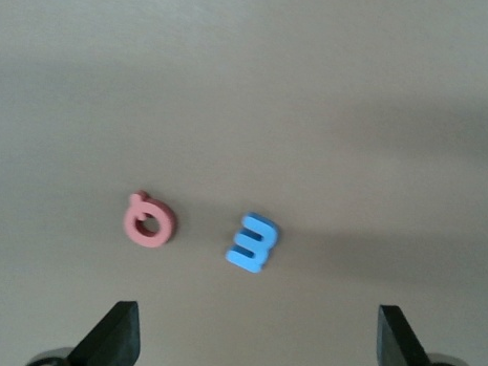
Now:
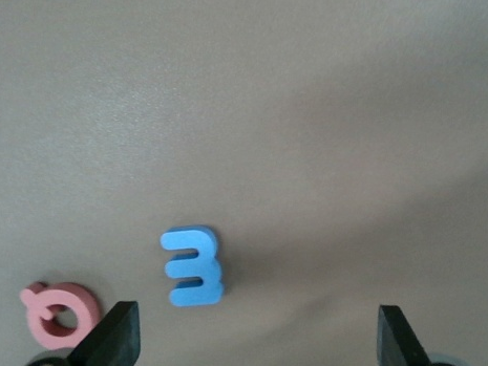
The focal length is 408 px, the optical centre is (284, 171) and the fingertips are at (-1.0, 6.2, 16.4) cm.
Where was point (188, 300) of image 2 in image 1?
[238, 262]
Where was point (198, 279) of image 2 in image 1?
[252, 253]
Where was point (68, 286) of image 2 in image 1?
[163, 207]
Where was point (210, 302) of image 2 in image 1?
[251, 271]
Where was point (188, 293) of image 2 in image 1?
[240, 258]
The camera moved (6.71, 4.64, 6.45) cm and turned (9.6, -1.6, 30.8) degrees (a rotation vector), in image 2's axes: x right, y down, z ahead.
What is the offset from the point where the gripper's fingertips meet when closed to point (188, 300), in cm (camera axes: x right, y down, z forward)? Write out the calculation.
Same point in image 1: (238, 262)
Lens distortion: small
Corrected for the turn = (238, 262) rotated by (-9.6, 1.6, -30.8) degrees = (321, 342)
Parallax in x = 321 - 188 = 133 px
Pixels from centre = 321 - 284 = 37 px
Depth = (focal length * move right - pixels from centre * move ahead) / parallax = (408 * 6.71 - 37 * 6.45) / 133 = (2737.68 - 238.65) / 133 = 2499.03 / 133 = 18.8 cm
Right of the camera = (x - centre x) * depth / focal length = (188 - 284) * 18.8 / 408 = -4.4 cm
Down from the camera = (y - centre y) * depth / focal length = (300 - 171) * 18.8 / 408 = 5.9 cm
Offset = (right, down, depth) - fingertips = (-4.4, 5.9, 18.8) - (-1.0, 6.2, 16.4) = (-3.4, -0.3, 2.4) cm
Would closing now pinch that exact spot? no
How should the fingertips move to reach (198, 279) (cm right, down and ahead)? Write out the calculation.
Same point in image 1: (252, 253)
Lens distortion: small
Corrected for the turn = (252, 253) rotated by (-9.6, 1.6, -30.8) degrees = (329, 326)
Parallax in x = 329 - 198 = 131 px
Pixels from centre = 329 - 284 = 45 px
Depth = (focal length * move right - pixels from centre * move ahead) / parallax = (408 * 6.71 - 45 * 6.45) / 131 = (2737.68 - 290.25) / 131 = 2447.43 / 131 = 18.7 cm
Right of the camera = (x - centre x) * depth / focal length = (198 - 284) * 18.7 / 408 = -3.9 cm
Down from the camera = (y - centre y) * depth / focal length = (279 - 171) * 18.7 / 408 = 5.0 cm
Offset = (right, down, depth) - fingertips = (-3.9, 5.0, 18.7) - (-1.0, 6.2, 16.4) = (-2.9, -1.2, 2.3) cm
Would closing now pinch that exact spot? no
